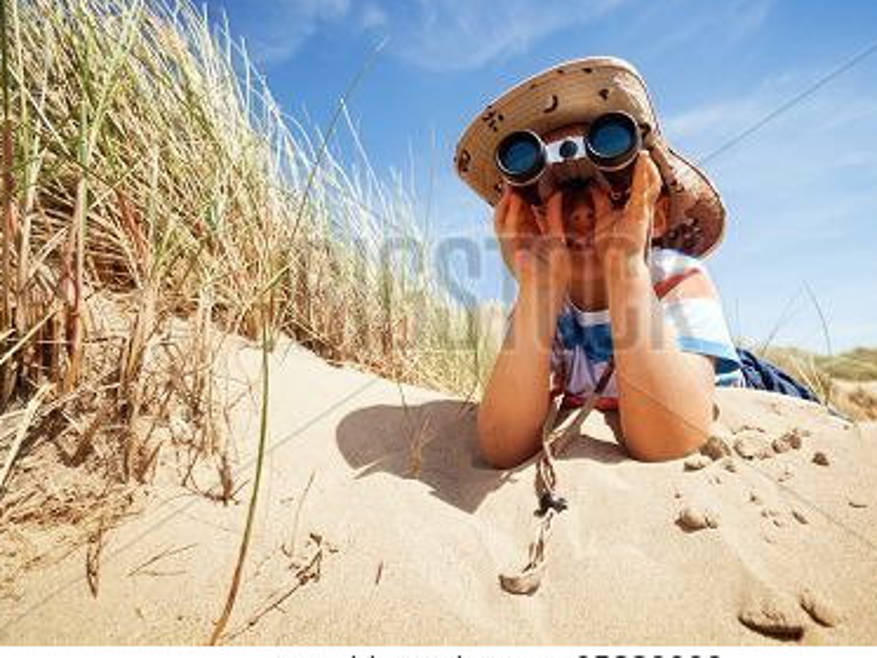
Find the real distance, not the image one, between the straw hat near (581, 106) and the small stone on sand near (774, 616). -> 49.3 cm
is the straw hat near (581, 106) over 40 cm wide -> no
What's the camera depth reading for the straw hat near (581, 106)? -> 68.2 cm
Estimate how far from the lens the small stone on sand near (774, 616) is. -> 40.9 cm
